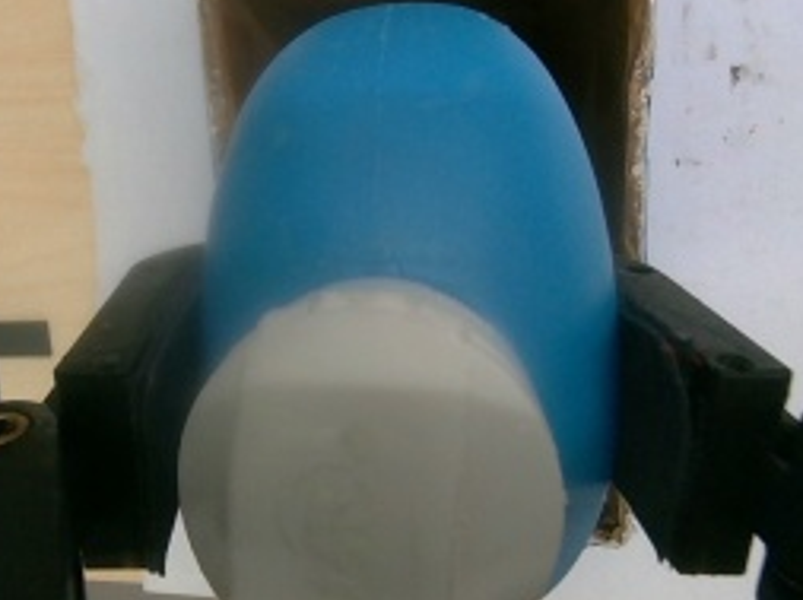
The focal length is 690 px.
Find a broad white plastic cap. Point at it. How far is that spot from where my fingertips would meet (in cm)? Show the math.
Where the fingertips would meet: at (380, 297), depth ≈ 11.4 cm
Broad white plastic cap: at (372, 496), depth ≈ 6.1 cm
Ahead = object depth - fingertip depth = 6.1 - 11.4 = -5.3 cm
Right of the fingertips ≈ -0.5 cm
Down from the fingertips ≈ 1.4 cm
Straight-line distance = sqrt(ahead^2 + right^2 + down^2) = sqrt((-5.3)^2 + (-0.5)^2 + 1.4^2) = 5.5 cm
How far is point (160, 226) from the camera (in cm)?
35.6
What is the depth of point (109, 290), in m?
0.375
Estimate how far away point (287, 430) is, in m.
0.062
